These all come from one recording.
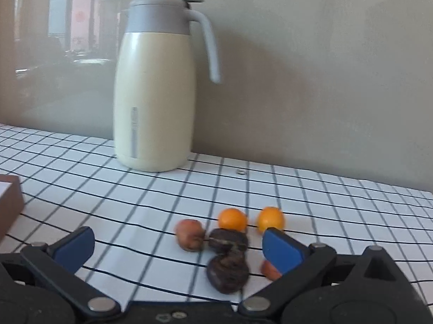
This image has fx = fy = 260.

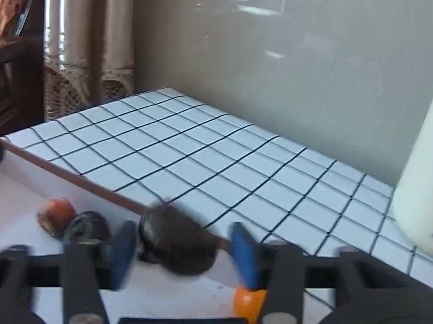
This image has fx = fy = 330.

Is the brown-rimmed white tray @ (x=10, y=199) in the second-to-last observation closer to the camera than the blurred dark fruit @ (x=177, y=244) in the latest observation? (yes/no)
no

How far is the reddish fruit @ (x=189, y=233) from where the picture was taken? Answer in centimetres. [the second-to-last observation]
26.1

